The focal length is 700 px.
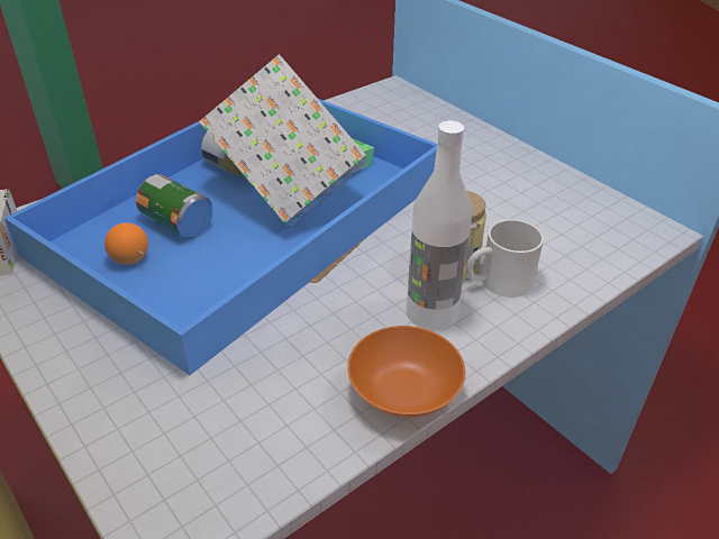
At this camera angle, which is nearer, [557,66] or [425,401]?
[425,401]

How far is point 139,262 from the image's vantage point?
1.101 metres

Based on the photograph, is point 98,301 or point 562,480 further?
point 562,480

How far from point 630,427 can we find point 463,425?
389 mm

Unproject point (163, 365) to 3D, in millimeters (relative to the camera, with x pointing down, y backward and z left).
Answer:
(128, -940, 262)

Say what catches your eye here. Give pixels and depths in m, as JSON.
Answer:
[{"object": "bottle", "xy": [439, 237], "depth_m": 0.890}, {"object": "box", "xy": [284, 140], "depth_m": 1.127}, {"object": "mug", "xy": [507, 264], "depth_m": 1.013}, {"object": "bowl", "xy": [406, 371], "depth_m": 0.932}]

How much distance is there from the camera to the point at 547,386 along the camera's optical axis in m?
1.655

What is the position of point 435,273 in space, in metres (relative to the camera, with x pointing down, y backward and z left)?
(0.005, -0.929, -0.100)

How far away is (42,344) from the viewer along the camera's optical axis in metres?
0.968

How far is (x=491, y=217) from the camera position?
1.207 m

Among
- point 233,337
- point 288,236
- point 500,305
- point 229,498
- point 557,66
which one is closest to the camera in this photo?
point 229,498

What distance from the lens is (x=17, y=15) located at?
78.24 inches

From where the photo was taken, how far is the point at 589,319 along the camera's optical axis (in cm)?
103.3

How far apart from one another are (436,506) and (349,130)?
2.713ft

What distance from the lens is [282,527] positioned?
765mm

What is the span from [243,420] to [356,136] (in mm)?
668

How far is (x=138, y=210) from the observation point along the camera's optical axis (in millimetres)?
1207

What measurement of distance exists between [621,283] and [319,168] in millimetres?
502
